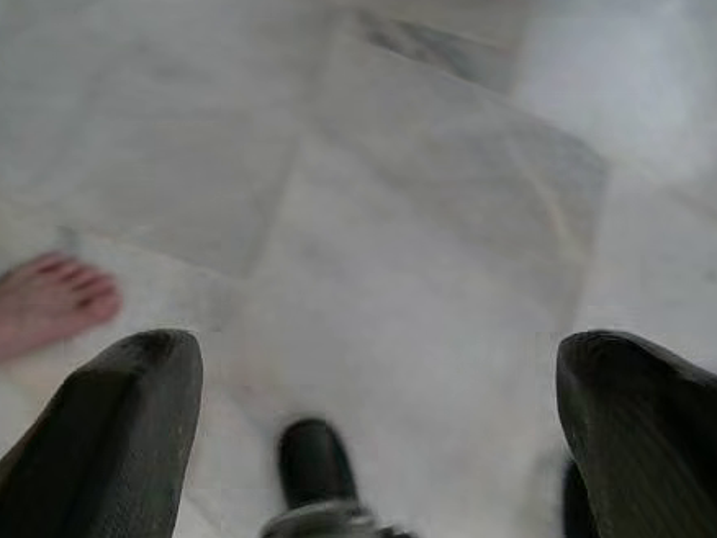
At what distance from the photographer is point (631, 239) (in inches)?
27.55

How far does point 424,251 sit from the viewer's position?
69.0 cm

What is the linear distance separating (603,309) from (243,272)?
0.368m

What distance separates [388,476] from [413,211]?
0.269 m

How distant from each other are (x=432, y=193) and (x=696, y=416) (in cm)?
63.8

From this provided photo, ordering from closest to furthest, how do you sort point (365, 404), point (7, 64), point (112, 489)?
point (112, 489), point (365, 404), point (7, 64)

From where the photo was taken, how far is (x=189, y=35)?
0.772 m

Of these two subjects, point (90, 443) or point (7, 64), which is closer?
point (90, 443)

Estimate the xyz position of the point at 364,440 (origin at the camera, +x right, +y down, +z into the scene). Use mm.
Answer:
(6, 171, 657)

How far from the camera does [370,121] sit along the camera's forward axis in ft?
2.350

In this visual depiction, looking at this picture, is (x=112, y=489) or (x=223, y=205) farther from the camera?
(x=223, y=205)

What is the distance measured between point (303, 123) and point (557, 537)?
0.491 metres

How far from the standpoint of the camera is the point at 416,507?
2.123 feet

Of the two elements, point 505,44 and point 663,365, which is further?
point 505,44

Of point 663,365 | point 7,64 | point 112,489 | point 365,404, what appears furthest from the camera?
point 7,64

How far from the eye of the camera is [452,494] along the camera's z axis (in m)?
0.650

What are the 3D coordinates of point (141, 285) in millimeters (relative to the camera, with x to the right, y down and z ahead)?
(-223, 17, 678)

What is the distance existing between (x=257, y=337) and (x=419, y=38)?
0.369m

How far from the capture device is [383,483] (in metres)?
0.650

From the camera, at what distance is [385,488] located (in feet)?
2.131

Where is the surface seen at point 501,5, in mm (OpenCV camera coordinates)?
(158, -291, 762)

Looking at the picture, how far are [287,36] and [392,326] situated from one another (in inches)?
13.51

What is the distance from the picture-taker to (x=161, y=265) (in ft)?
2.237
